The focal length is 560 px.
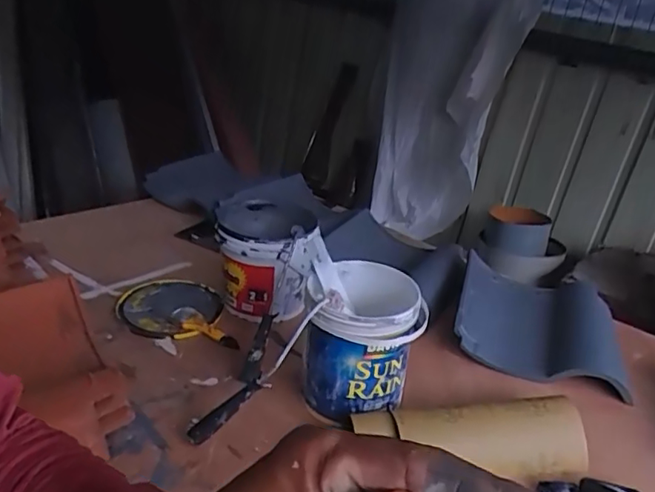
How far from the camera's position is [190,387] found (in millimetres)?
892

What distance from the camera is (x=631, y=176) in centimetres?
188.9

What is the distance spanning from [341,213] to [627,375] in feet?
2.370

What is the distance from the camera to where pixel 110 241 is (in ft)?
4.618

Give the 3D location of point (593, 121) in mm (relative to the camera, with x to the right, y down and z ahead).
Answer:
(879, -412, 1851)

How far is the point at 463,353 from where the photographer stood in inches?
39.69

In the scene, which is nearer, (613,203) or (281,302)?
(281,302)

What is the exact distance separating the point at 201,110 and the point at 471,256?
5.330 ft

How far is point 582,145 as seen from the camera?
1959 millimetres

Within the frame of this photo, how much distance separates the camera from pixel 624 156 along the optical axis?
1.873 metres

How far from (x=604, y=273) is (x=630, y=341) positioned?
26.47 inches

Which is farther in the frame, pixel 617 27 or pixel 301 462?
pixel 617 27

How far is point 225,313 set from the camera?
110.1 cm

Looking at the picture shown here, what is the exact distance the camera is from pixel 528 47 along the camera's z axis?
1900mm

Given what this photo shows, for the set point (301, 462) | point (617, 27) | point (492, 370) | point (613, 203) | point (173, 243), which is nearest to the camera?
point (301, 462)

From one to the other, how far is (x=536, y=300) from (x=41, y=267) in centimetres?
100.5

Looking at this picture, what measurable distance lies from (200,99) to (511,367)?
6.202ft

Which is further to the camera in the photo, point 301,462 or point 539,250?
point 539,250

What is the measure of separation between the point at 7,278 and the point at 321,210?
739 mm

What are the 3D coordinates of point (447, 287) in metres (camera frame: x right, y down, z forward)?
(0.258, 0.089, 1.211)

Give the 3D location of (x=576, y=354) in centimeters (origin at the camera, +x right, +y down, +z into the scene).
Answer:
(42.8, 18.6, 96.4)

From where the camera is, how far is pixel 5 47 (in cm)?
231.4

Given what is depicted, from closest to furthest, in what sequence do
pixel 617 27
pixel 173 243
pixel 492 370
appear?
pixel 492 370
pixel 173 243
pixel 617 27
